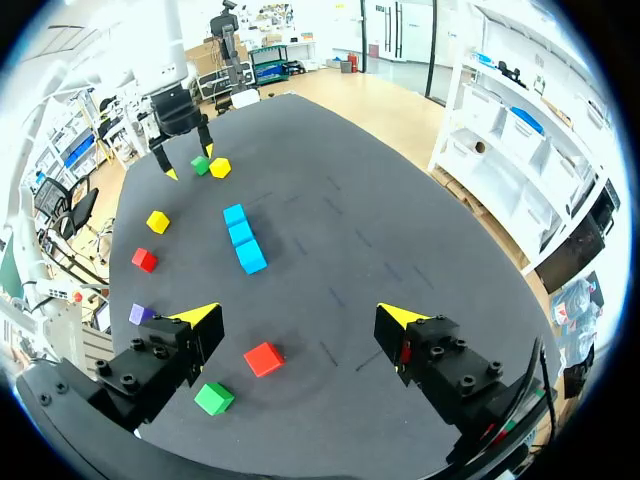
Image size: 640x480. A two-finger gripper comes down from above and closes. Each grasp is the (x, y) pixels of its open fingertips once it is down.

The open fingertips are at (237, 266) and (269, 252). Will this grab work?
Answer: Yes

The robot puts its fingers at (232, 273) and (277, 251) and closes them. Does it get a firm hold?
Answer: Yes

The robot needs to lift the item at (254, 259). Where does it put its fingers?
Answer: [[237, 268], [270, 252]]

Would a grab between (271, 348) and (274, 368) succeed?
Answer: No

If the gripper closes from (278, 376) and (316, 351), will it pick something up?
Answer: No

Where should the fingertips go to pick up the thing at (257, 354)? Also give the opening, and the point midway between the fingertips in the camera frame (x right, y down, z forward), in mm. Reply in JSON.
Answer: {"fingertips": [[249, 370], [286, 348]], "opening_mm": 54, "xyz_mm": [-44, 146, 209]}

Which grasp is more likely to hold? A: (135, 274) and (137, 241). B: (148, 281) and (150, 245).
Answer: B

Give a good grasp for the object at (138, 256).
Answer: [[134, 273], [160, 251]]

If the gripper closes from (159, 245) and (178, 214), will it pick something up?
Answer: No

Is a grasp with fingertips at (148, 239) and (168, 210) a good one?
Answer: Yes

